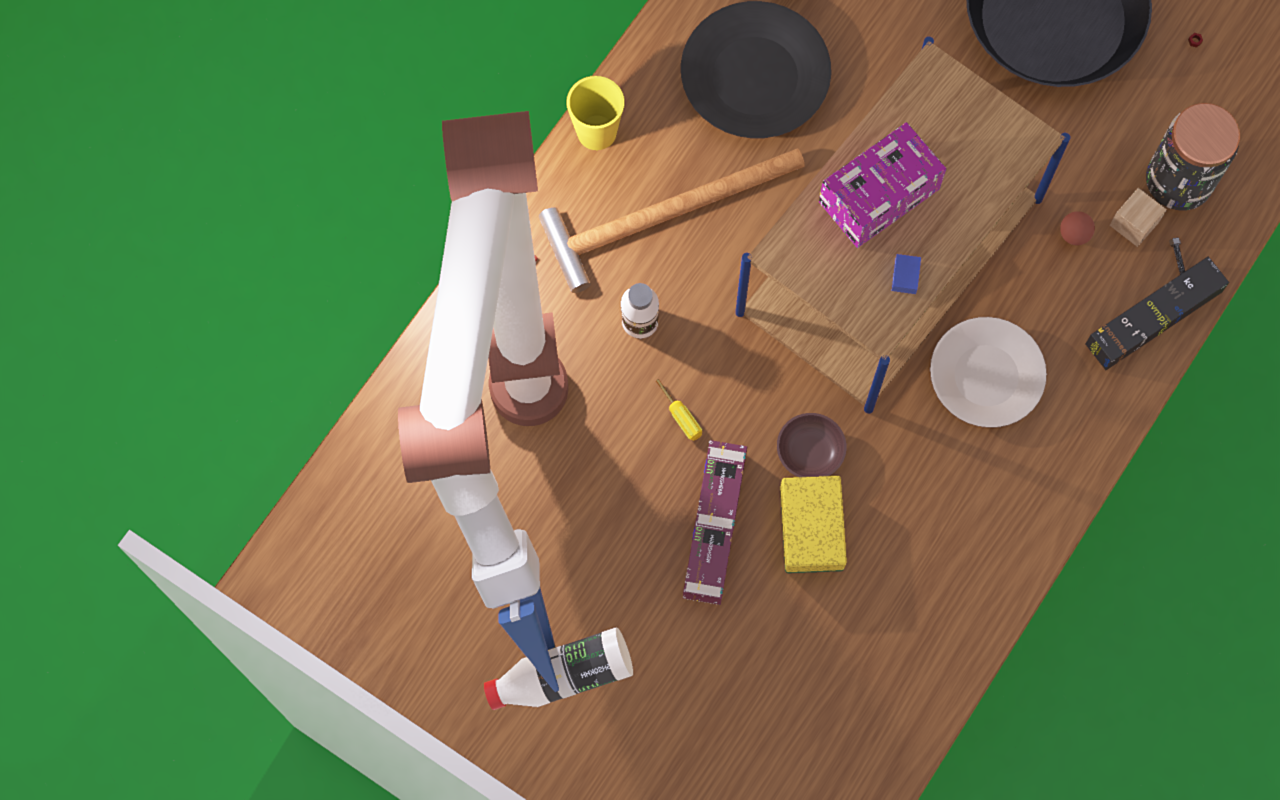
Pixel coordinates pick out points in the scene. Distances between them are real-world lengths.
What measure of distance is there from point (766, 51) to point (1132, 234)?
52.6cm

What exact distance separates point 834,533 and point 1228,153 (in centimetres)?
66.5

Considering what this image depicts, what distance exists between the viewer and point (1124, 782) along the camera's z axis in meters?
3.50

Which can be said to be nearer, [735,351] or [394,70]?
[735,351]

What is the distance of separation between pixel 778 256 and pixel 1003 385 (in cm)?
36.0

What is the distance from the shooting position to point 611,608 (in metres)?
2.69

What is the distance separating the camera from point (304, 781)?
350.0cm

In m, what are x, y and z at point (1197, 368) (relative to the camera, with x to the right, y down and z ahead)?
(0.927, -0.052, 3.698)

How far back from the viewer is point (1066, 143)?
2657mm

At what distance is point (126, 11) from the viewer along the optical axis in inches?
153.39

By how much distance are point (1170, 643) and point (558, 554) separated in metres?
1.29

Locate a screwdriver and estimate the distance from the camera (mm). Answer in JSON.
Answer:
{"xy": [682, 416], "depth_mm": 2737}

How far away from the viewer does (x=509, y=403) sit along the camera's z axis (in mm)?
2725

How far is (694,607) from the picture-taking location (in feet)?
8.81

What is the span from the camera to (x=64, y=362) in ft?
12.16

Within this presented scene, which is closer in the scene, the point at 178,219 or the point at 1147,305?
the point at 1147,305

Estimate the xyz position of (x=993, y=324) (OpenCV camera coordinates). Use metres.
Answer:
(0.441, -0.094, 2.773)

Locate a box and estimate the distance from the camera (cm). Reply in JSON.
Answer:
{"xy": [1156, 313], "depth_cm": 275.3}

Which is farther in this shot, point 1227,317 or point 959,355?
point 1227,317
